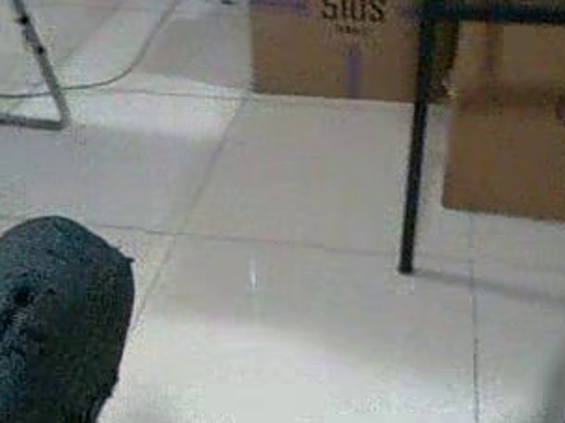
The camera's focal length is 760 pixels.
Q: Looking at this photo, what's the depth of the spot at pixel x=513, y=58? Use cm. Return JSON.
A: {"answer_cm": 118.4}
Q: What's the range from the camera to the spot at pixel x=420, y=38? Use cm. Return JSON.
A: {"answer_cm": 104.2}
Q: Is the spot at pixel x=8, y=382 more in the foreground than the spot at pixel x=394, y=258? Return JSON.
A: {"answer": true}
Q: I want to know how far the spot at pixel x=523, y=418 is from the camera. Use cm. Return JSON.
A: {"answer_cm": 102.1}
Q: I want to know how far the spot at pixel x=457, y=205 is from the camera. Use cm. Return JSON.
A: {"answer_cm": 139.1}
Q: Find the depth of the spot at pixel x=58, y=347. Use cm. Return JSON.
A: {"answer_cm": 7.8}
